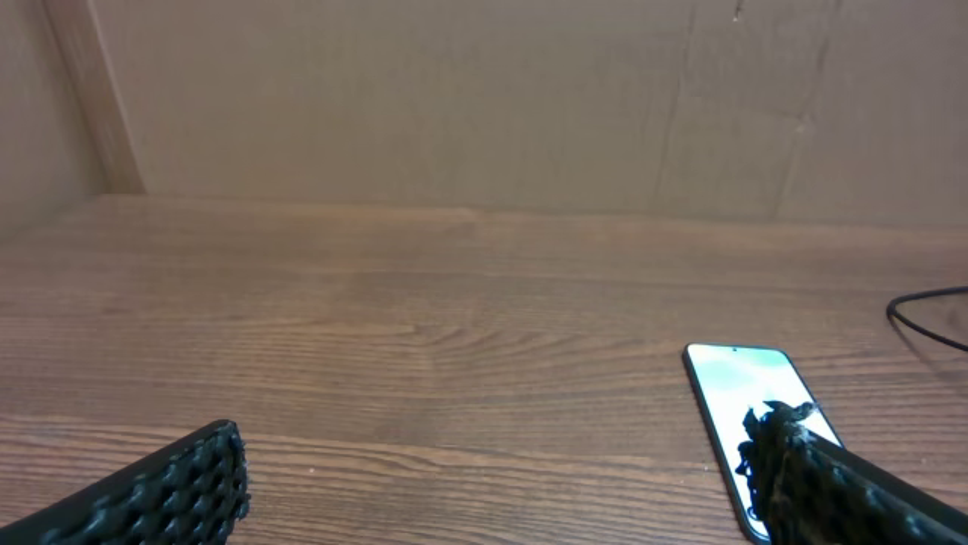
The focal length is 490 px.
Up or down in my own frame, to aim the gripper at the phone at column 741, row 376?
down
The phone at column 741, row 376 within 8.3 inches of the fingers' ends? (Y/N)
N
